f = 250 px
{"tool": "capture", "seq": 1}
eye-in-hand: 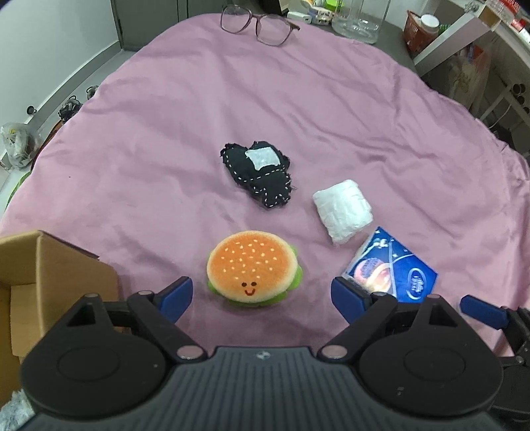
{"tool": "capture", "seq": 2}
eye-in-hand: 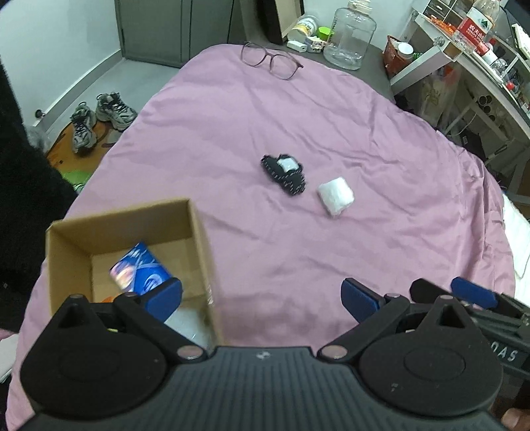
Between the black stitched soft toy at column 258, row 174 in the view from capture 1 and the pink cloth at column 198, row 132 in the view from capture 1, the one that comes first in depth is the black stitched soft toy.
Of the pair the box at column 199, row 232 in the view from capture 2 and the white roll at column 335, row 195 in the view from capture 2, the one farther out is the white roll.
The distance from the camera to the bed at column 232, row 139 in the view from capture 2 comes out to 35.8 cm.
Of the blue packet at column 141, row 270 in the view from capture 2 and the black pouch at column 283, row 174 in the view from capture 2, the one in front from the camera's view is the blue packet.
